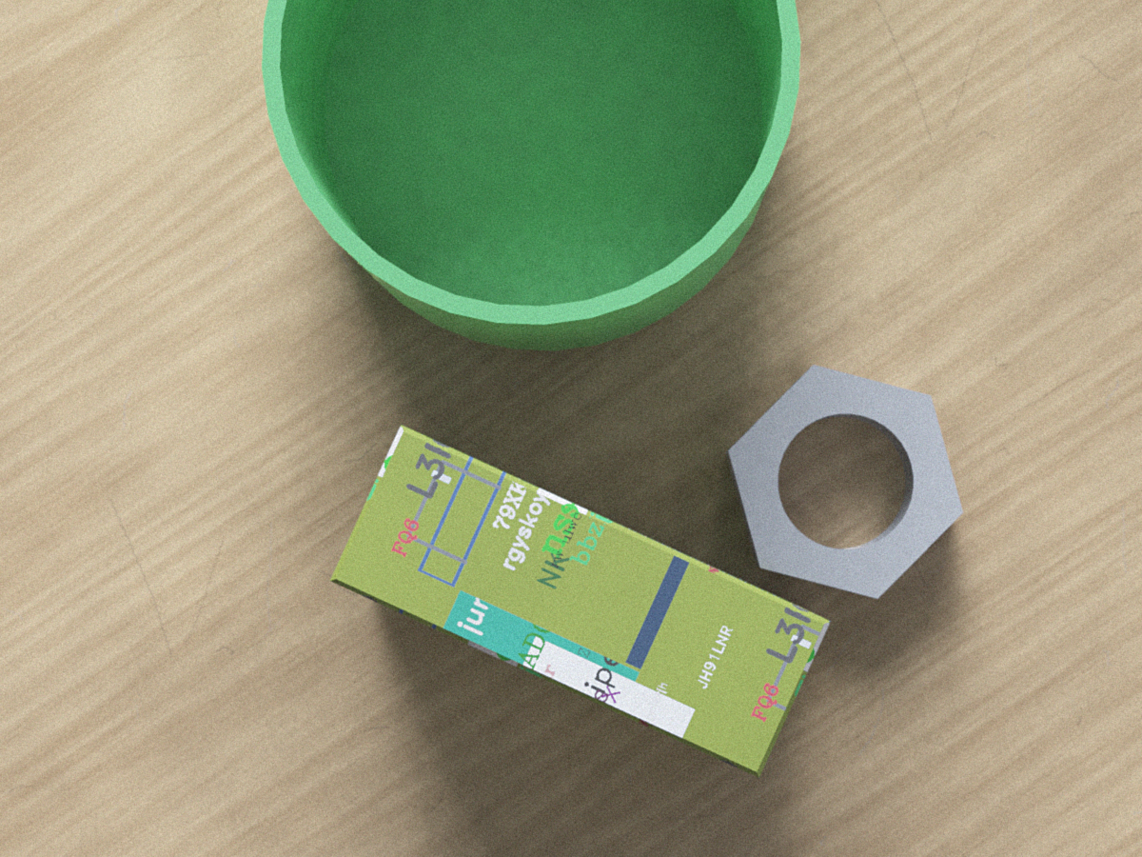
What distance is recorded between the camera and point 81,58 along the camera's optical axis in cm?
70.3

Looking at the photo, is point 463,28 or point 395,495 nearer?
point 395,495

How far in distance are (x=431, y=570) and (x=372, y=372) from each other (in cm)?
9.4

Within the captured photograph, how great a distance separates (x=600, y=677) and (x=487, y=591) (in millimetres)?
24

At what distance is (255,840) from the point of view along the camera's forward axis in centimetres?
69.8

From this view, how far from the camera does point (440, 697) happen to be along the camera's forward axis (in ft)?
2.292

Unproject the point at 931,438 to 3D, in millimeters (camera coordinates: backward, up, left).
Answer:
(-678, -2, -66)

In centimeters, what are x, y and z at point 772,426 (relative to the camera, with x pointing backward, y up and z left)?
(-67.8, 0.0, -3.7)

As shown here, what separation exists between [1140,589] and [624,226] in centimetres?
11.9

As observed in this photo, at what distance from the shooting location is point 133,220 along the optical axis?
0.702m

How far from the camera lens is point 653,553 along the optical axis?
61.3 cm

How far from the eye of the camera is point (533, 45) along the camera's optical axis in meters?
0.697

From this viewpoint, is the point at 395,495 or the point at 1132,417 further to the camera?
the point at 1132,417

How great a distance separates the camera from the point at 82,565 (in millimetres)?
700

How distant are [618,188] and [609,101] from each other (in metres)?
0.016

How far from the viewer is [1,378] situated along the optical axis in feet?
2.301
